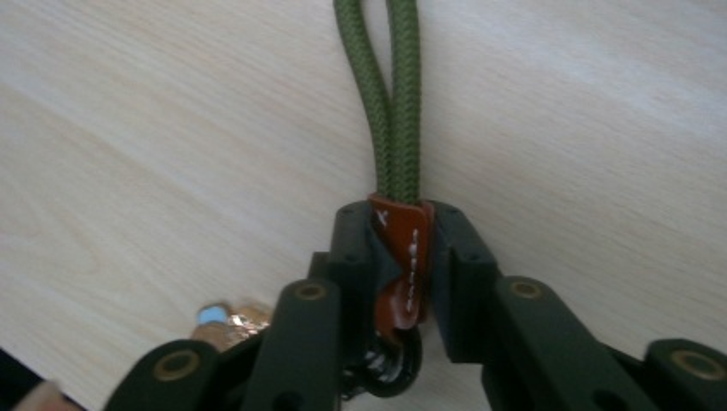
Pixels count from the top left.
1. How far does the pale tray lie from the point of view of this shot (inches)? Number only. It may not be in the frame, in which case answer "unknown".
unknown
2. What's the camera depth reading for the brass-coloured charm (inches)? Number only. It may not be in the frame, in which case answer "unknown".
5.3
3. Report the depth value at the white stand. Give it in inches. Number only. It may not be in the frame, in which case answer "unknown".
unknown
